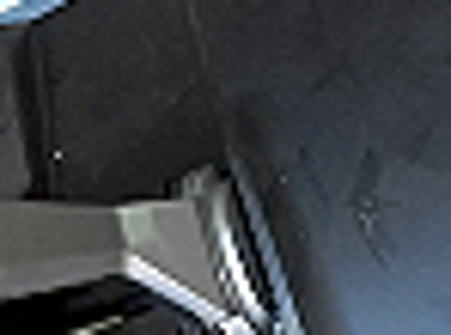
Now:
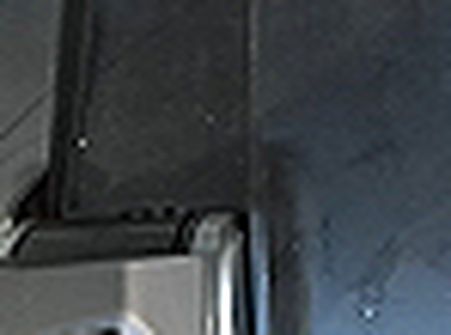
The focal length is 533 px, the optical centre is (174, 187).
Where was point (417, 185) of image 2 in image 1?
[377, 92]
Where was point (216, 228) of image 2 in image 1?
[199, 180]
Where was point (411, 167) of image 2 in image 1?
[367, 78]
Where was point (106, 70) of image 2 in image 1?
[62, 82]
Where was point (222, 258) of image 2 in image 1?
[213, 202]
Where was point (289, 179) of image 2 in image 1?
[258, 124]
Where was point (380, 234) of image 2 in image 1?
[357, 147]
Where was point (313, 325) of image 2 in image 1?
[320, 251]
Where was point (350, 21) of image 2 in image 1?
out of view
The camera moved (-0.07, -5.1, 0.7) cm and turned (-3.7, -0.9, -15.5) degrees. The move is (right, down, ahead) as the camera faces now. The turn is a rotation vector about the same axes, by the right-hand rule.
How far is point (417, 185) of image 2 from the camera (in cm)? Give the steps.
Same point in image 1: (377, 92)
Lens distortion: small
Without the rotation = (377, 92) rotated by (3.7, 0.9, 15.5) degrees = (412, 116)
Shift in y = 116 - 185 = -69 px
Pixels from centre = 116 - 187 = -71 px
Depth = (focal length · move down - pixels from centre · move ahead) / shift = (533 · (-5.1) - (-71) · 0.7) / (-69) = (-2718.3 - (-49.7)) / (-69) = -2668.6 / (-69) = 38.7 cm
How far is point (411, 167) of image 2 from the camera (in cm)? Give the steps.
Same point in image 1: (367, 78)
Lens distortion: small
Without the rotation = (367, 78) rotated by (3.7, 0.9, 15.5) degrees = (406, 99)
Shift in y = 99 - 167 = -68 px
Pixels from centre = 99 - 187 = -88 px
Depth = (focal length · move down - pixels from centre · move ahead) / shift = (533 · (-5.1) - (-88) · 0.7) / (-68) = (-2718.3 - (-61.6)) / (-68) = -2656.7 / (-68) = 39.1 cm
